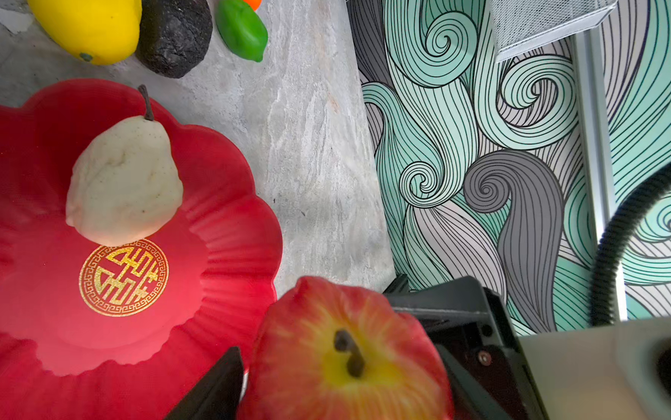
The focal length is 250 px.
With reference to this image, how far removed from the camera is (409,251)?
0.712 m

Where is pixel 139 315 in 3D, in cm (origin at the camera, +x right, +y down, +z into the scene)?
(-16.4, 8.2, 21.0)

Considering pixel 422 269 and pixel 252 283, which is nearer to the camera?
pixel 252 283

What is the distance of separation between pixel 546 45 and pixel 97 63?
0.687 m

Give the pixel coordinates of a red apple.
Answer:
(346, 362)

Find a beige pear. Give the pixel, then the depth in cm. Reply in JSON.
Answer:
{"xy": [124, 181], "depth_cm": 16.2}

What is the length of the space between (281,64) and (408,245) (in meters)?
0.523

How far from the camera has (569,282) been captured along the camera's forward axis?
0.543 metres

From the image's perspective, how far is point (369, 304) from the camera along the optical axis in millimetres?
83

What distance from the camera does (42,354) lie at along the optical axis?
16.5cm

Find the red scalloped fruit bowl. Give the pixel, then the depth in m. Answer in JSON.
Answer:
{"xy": [216, 252], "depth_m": 0.266}

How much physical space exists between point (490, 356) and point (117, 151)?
24.0cm

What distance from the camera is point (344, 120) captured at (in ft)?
1.763

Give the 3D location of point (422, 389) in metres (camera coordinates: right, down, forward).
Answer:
(0.023, 0.045, 0.069)

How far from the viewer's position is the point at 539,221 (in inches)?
21.71

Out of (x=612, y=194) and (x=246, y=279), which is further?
(x=612, y=194)

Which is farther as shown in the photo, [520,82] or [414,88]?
[414,88]

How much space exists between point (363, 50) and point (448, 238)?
513 millimetres

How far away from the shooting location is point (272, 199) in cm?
35.0

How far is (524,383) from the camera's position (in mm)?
117
